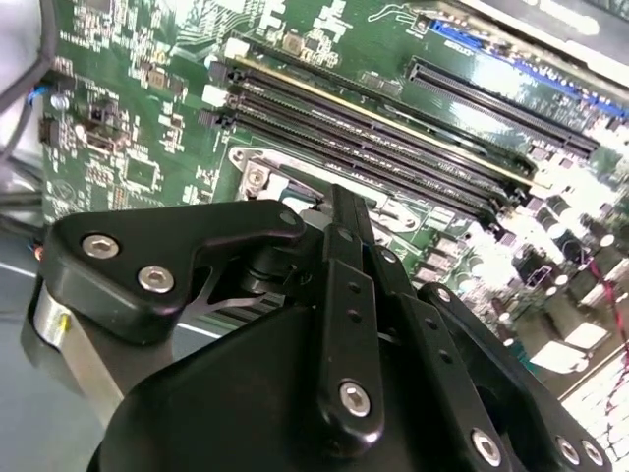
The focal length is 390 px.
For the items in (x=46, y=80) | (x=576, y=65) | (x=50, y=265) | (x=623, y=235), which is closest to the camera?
(x=50, y=265)

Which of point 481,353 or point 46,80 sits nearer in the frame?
point 481,353

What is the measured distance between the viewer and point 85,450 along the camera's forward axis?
0.176m

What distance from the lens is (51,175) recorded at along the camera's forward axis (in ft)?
0.683

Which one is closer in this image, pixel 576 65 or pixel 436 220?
pixel 576 65

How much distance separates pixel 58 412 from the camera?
184mm

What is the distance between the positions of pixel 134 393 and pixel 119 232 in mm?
35

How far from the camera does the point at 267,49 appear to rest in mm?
164

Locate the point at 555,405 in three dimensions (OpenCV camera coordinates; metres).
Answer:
(0.059, 0.042, 0.093)

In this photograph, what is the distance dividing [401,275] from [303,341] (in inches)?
1.97

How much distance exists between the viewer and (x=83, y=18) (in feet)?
0.544

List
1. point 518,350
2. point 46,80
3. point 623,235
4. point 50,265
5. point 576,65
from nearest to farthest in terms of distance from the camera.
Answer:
point 50,265 < point 576,65 < point 46,80 < point 623,235 < point 518,350

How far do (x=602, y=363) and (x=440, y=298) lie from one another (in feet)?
0.471

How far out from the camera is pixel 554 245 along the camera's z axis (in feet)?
0.676

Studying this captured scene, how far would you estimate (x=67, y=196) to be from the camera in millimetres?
214

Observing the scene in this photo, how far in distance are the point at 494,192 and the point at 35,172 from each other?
0.257 metres

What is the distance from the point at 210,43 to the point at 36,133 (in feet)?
0.389

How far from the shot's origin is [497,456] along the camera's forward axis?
2.59 inches

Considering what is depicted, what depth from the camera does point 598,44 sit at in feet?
0.314

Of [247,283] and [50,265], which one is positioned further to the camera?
[247,283]

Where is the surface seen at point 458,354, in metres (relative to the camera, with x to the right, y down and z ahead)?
(0.033, 0.028, 0.089)

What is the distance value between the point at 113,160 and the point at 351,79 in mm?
128

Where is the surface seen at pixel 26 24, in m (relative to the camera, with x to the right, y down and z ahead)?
(-0.132, -0.096, 0.178)
